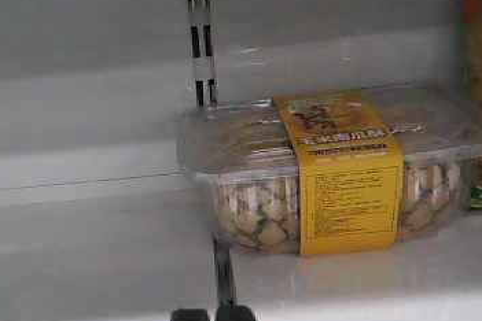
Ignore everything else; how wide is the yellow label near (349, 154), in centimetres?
7.2 cm

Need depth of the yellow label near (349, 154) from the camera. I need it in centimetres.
47.6 cm

